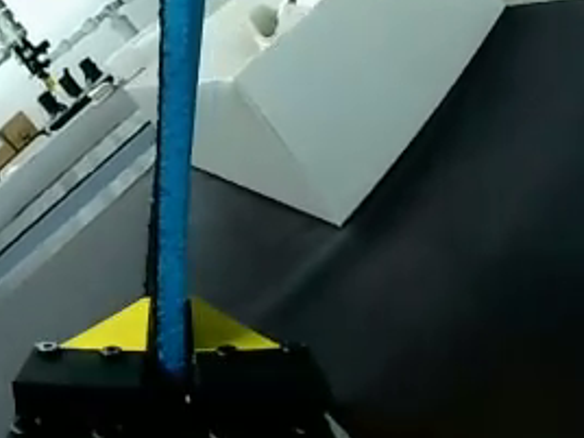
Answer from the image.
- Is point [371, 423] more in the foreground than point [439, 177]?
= yep
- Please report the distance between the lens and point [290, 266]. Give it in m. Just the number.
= 0.348
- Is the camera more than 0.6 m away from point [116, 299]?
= nope
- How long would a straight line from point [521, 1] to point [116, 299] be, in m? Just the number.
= 2.325
